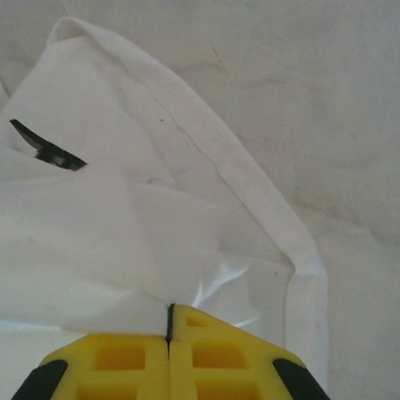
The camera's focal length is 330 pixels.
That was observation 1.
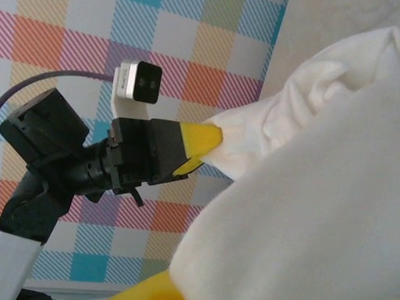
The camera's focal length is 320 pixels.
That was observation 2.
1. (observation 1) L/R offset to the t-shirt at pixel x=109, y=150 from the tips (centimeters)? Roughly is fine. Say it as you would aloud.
Left: five centimetres.
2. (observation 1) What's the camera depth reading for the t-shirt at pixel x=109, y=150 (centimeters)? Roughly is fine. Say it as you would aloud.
Twenty-eight centimetres.
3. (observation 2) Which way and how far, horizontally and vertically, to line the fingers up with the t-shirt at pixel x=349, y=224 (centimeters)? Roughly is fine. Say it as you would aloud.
Right: three centimetres; up: two centimetres.
